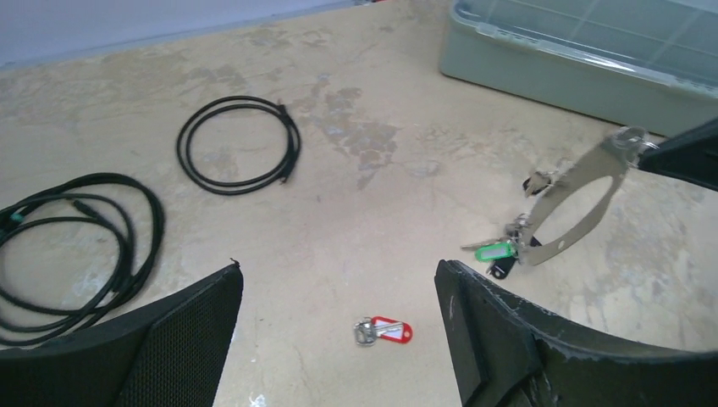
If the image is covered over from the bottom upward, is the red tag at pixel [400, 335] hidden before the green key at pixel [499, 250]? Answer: yes
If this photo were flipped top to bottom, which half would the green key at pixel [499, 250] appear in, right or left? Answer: right
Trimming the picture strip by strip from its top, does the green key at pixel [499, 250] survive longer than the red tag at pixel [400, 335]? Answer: no
